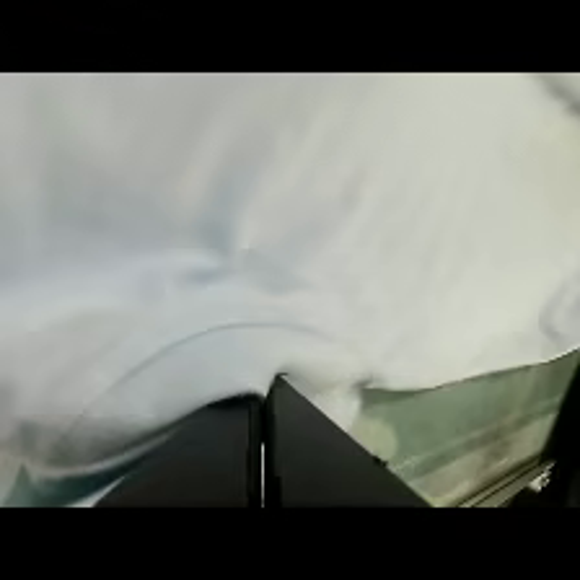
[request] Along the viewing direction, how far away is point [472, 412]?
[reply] 0.484m.
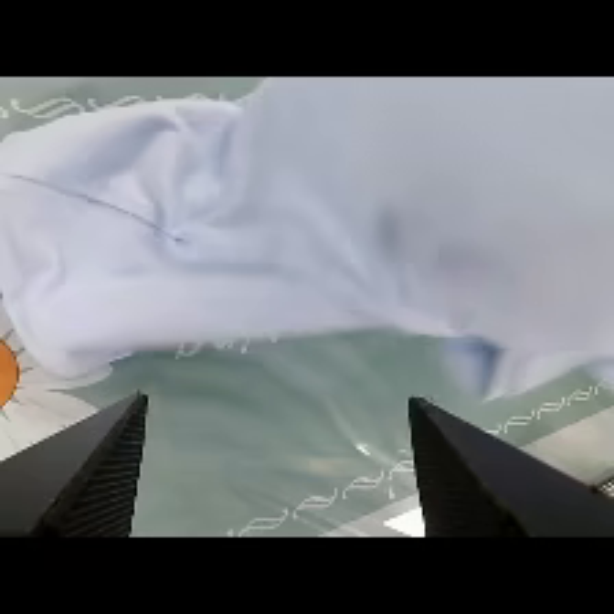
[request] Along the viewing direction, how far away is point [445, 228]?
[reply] 0.426m.
